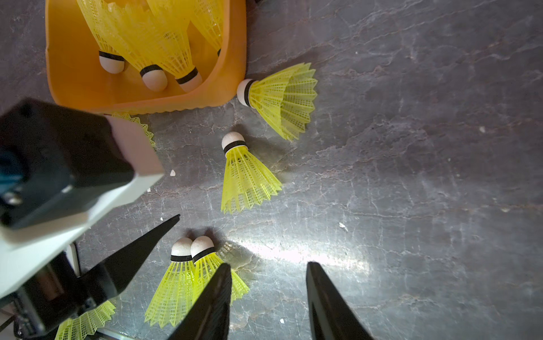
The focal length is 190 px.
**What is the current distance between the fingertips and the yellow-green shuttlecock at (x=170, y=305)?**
0.177 m

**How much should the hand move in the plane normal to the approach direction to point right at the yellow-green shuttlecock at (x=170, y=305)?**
left 0.106 m and down 0.129 m

